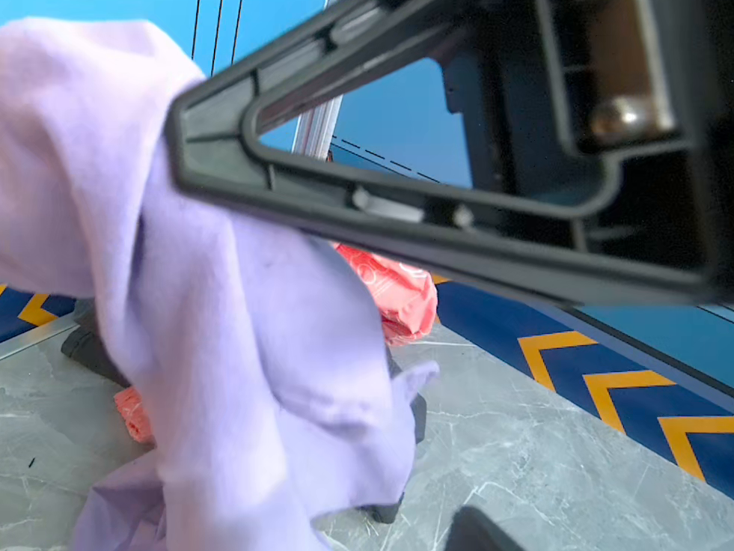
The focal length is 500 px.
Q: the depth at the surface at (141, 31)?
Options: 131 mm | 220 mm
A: 131 mm
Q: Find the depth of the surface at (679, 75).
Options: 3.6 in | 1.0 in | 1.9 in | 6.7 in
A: 3.6 in
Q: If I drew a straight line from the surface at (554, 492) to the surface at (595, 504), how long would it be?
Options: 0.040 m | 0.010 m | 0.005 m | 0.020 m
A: 0.040 m
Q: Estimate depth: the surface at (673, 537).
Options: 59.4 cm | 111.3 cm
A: 59.4 cm
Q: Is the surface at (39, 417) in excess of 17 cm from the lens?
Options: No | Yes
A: Yes
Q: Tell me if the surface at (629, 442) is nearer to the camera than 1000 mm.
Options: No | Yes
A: Yes
